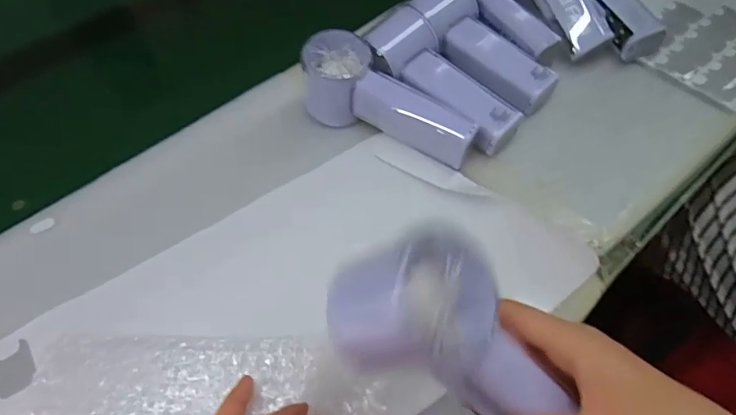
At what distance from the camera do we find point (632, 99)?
430 millimetres

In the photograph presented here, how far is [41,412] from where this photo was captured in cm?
28.4

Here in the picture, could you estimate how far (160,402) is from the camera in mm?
286

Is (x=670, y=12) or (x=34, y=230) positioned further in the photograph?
(x=670, y=12)

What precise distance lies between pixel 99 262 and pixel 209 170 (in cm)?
11.0

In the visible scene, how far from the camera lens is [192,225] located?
0.41 m

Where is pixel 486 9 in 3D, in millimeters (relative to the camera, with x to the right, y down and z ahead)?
(110, -184, 439)

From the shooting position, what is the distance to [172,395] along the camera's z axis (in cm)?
28.9

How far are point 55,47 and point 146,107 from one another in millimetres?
98

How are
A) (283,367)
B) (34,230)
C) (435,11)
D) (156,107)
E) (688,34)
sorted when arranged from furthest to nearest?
(156,107) > (688,34) > (435,11) > (34,230) > (283,367)

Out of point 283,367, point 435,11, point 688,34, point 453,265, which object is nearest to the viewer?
point 453,265

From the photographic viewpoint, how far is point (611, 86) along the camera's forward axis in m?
0.44

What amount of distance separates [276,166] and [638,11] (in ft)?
1.19

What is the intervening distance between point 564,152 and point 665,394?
24.8 centimetres

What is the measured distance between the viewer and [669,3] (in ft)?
1.58

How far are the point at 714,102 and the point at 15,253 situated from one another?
0.58 meters

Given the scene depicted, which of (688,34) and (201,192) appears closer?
(201,192)

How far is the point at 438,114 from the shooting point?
368mm

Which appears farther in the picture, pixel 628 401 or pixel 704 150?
pixel 704 150

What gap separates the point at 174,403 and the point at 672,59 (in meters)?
0.50

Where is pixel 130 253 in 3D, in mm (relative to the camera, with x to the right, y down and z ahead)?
(-191, 37, 385)

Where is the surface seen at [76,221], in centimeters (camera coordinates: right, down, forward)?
(-22.7, 1.0, 37.2)

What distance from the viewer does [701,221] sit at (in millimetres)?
556
